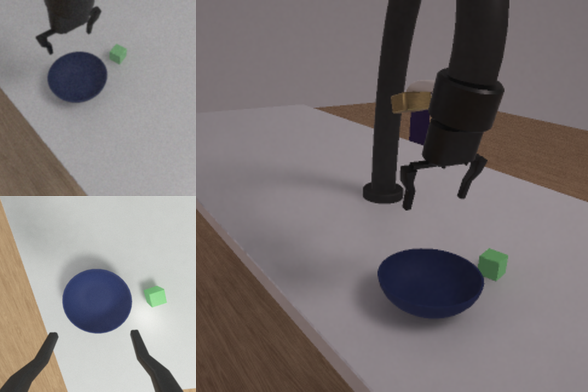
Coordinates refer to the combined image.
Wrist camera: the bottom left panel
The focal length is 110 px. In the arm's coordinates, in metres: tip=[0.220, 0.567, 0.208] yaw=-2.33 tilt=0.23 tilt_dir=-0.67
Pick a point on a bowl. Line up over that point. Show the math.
Bowl: pixel (97, 301)
Where the gripper would land: (99, 294)
Gap right in the image ≈ -0.006 m
Gap up in the image ≈ -0.015 m
Image right, in the arm's axes = (cos(yaw), sin(yaw)) = (cos(-2.33), sin(-2.33)) = (-0.688, -0.725)
Image up, in the arm's axes = (-sin(yaw), cos(yaw)) = (0.725, -0.688)
Move = gap right × image right + gap up × image up = -0.006 × (-0.688, -0.725) + (-0.015) × (0.725, -0.688) = (-0.007, 0.015) m
Target = tip + move = (0.220, 0.567) + (-0.007, 0.015) = (0.213, 0.582) m
Length of the move = √((-0.007)² + 0.015²) = 0.017 m
Lined up before the move (within 0.02 m)? 0.017 < 0.02, so yes
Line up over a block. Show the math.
Block: pixel (155, 296)
Where the gripper would land: (99, 294)
Gap right in the image ≈ 0.118 m
Gap up in the image ≈ 0.005 m
Image right, in the arm's axes = (cos(yaw), sin(yaw)) = (cos(-2.33), sin(-2.33)) = (-0.688, -0.725)
Image up, in the arm's axes = (-sin(yaw), cos(yaw)) = (0.725, -0.688)
Move = gap right × image right + gap up × image up = 0.118 × (-0.688, -0.725) + 0.005 × (0.725, -0.688) = (-0.078, -0.089) m
Target = tip + move = (0.220, 0.567) + (-0.078, -0.089) = (0.142, 0.478) m
Length of the move = √((-0.078)² + (-0.089)²) = 0.118 m
Lined up before the move (within 0.02 m)? 0.118 ≥ 0.02, so no
